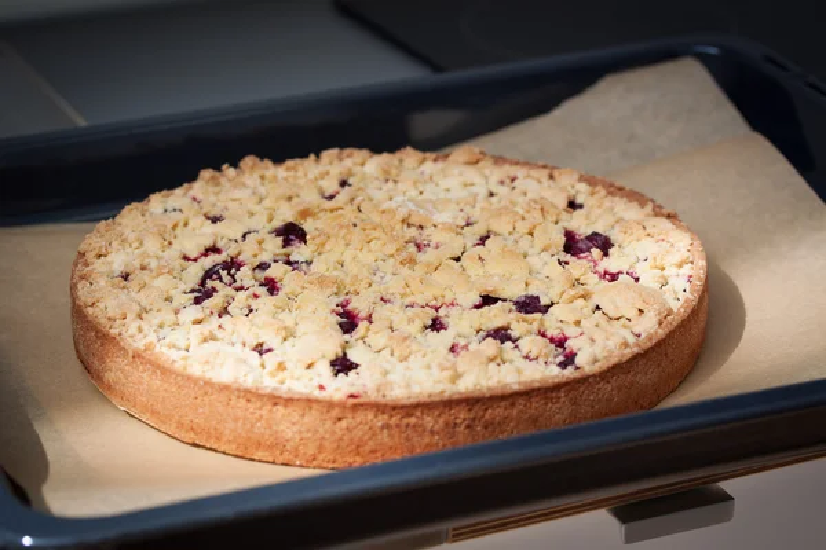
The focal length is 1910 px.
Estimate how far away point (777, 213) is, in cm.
91.1
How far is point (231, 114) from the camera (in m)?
0.94
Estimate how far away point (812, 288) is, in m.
0.86
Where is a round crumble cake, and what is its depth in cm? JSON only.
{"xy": [386, 303], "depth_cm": 78.2}
